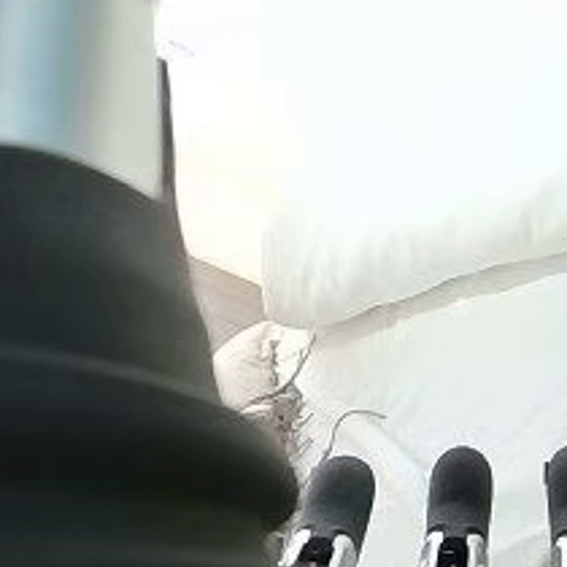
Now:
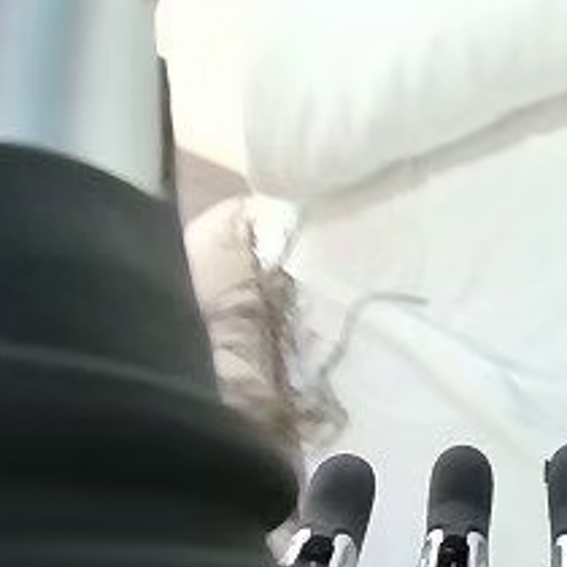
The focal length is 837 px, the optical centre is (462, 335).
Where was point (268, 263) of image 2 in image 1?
[284, 378]
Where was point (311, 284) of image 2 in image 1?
[312, 400]
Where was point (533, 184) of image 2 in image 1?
[457, 334]
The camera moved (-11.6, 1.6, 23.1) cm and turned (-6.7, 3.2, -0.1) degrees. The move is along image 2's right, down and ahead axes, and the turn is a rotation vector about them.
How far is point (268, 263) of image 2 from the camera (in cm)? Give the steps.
Match in image 1: (284, 378)
Lens distortion: small
With the camera's turn undone = (284, 378) rotated by (6.7, -3.2, 0.1) degrees = (234, 280)
Shift in x = 234 - 268 = -34 px
Pixels from centre = 234 - 462 = -228 px
Depth = (focal length * move right - pixels from centre * move ahead) / shift = (837 * (-11.6) - (-228) * 23.1) / (-34) = (-9709.2 - (-5266.8)) / (-34) = -4442.4 / (-34) = 130.7 cm
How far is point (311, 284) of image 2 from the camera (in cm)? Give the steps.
Match in image 1: (312, 400)
Lens distortion: small
With the camera's turn undone = (312, 400) rotated by (6.7, -3.2, 0.1) degrees = (264, 302)
Shift in x = 264 - 311 = -47 px
Pixels from centre = 264 - 462 = -198 px
Depth = (focal length * move right - pixels from centre * move ahead) / shift = (837 * (-11.6) - (-198) * 23.1) / (-47) = (-9709.2 - (-4573.8)) / (-47) = -5135.4 / (-47) = 109.3 cm
